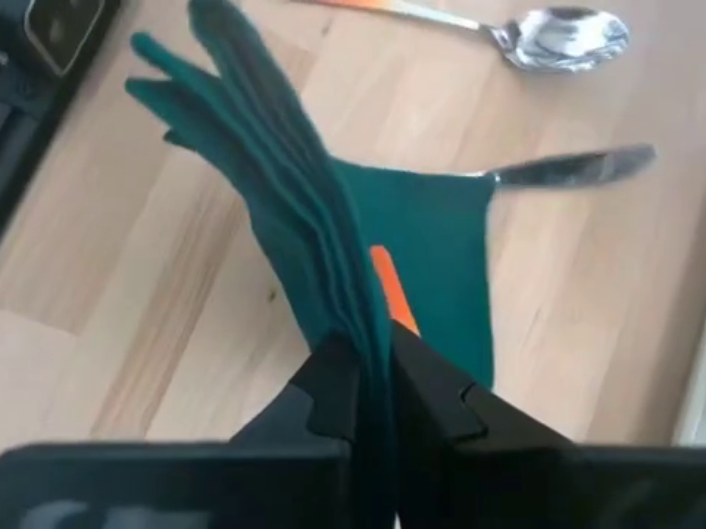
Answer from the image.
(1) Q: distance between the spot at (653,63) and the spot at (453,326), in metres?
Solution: ~0.216m.
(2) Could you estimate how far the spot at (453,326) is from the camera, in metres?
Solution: ~0.256m.
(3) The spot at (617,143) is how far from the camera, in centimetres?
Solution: ~30.1cm.
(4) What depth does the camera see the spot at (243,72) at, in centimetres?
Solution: ~10.8cm.
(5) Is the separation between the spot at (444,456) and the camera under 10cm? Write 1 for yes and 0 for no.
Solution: 1
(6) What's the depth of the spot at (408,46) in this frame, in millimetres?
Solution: ~259mm.
